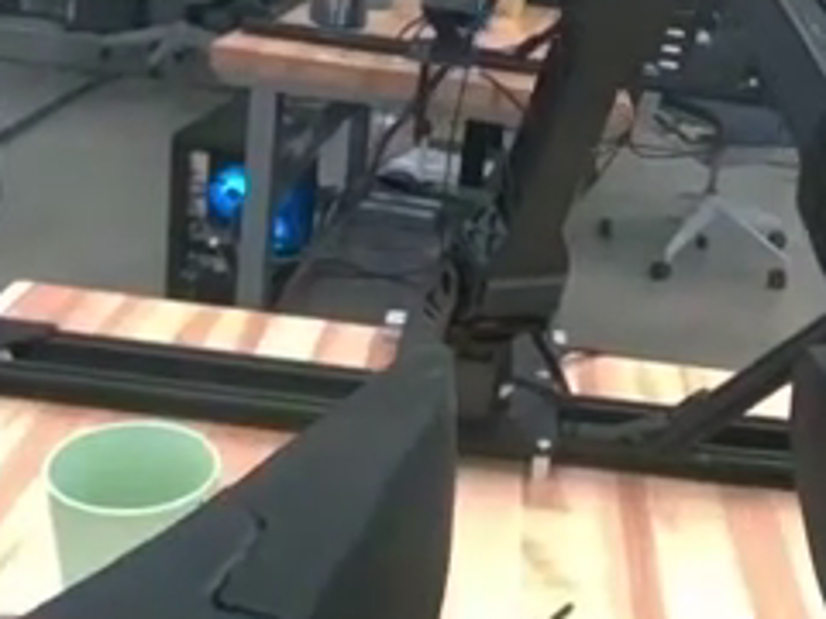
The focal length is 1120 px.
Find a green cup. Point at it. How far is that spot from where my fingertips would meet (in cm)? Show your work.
Where the fingertips would meet: at (643, 394), depth ≈ 11.0 cm
Green cup: at (132, 476), depth ≈ 56.7 cm
Forward = object depth - fingertip depth = 56.7 - 11.0 = 45.7 cm
Right of the fingertips ≈ -21.8 cm
Down from the fingertips ≈ 12.2 cm
Distance = sqrt(forward^2 + right^2 + down^2) = sqrt(45.7^2 + (-21.8)^2 + 12.2^2) = 52.1 cm
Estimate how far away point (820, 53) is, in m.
0.470
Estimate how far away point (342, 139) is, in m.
3.081
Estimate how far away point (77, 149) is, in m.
3.750
